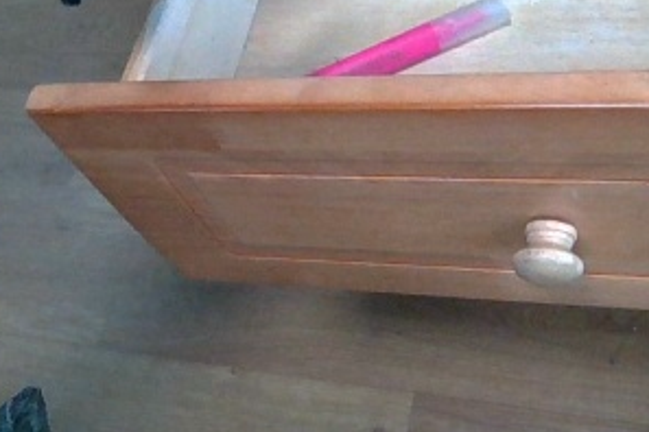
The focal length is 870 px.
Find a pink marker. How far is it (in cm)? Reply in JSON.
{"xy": [431, 40], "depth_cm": 40.9}
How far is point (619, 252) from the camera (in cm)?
31.9
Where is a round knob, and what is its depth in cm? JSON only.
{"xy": [547, 260], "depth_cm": 29.7}
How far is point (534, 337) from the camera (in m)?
0.648
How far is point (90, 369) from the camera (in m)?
0.750
